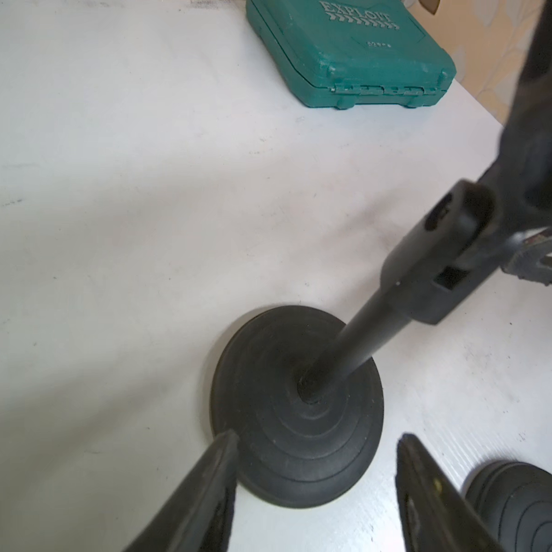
[request] How far must I push the gripper forward so the fingertips line up with the green tool case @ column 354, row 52?
[reply] Around 0.34 metres forward.
[request] To get the tool pointing straight at the green tool case, which way do I go and by how much?
[reply] 0.04 metres to the right and 0.14 metres up, roughly.
